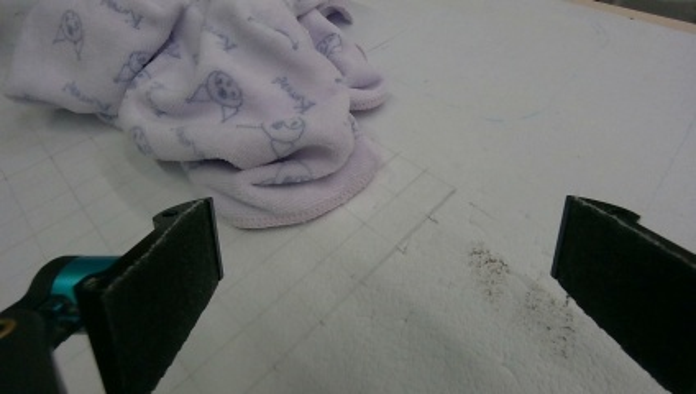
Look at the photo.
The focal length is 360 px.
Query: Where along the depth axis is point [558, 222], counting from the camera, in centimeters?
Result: approx. 16.9 cm
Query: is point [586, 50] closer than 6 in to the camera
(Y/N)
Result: N
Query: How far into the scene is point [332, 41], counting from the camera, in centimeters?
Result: approx. 23.6 cm
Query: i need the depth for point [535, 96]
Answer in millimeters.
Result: approx. 236 mm
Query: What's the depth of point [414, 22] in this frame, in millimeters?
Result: approx. 311 mm
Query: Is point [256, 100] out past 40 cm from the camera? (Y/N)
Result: N
